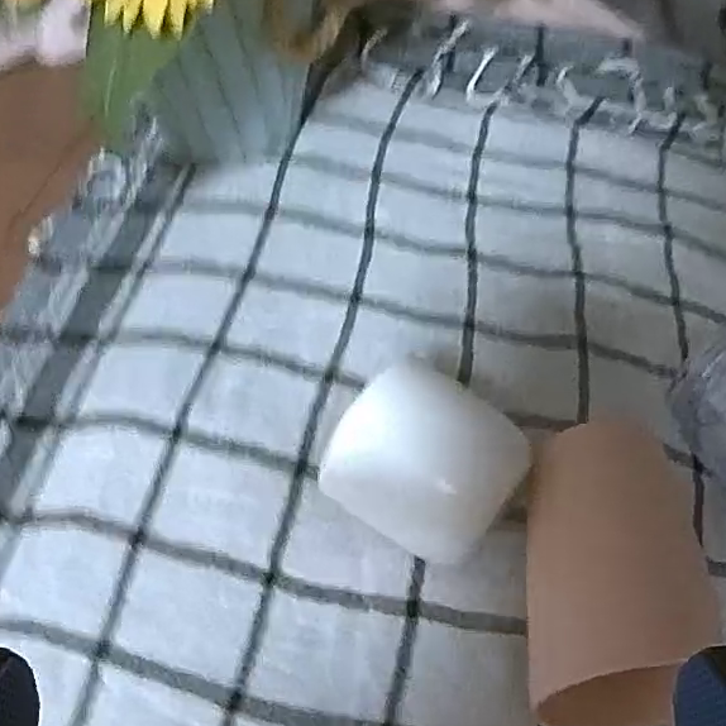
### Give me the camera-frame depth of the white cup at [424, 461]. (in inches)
10.9 in

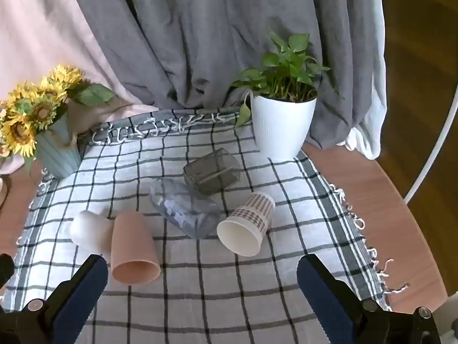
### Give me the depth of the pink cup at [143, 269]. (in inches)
13.3 in

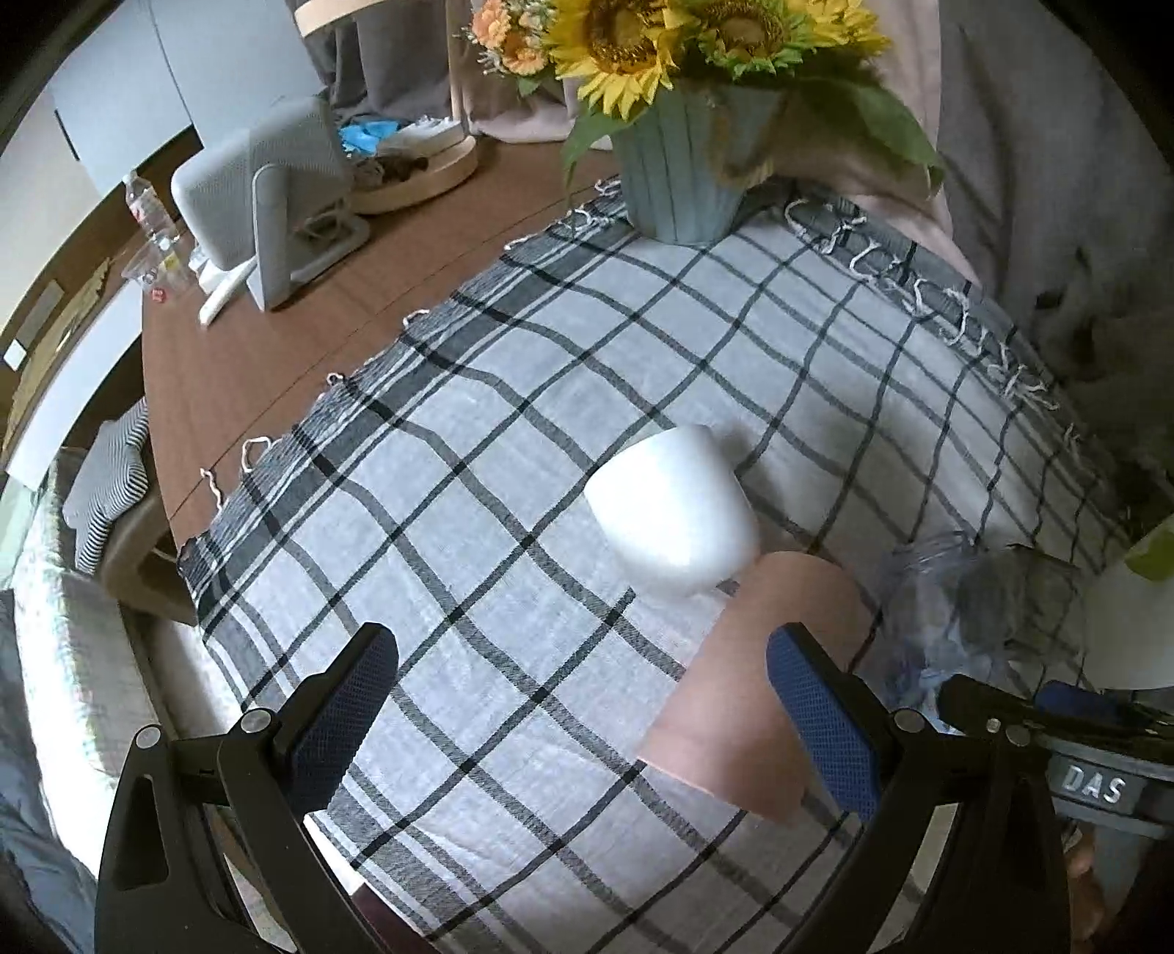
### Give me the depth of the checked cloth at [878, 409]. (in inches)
10.2 in

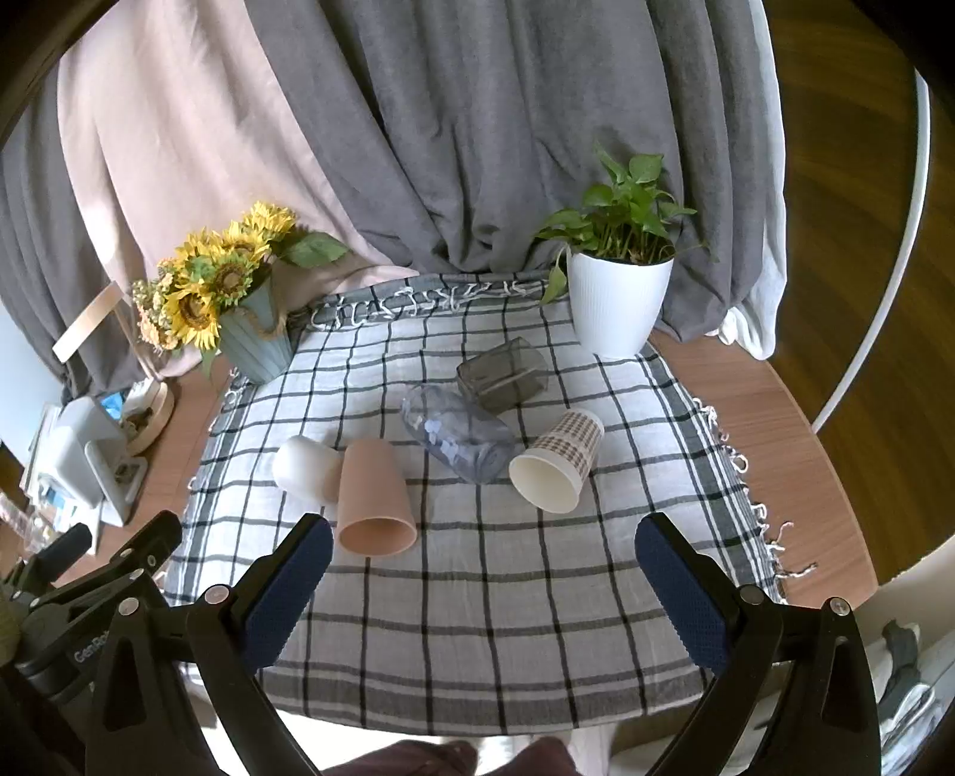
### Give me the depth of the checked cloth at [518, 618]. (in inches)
11.1 in

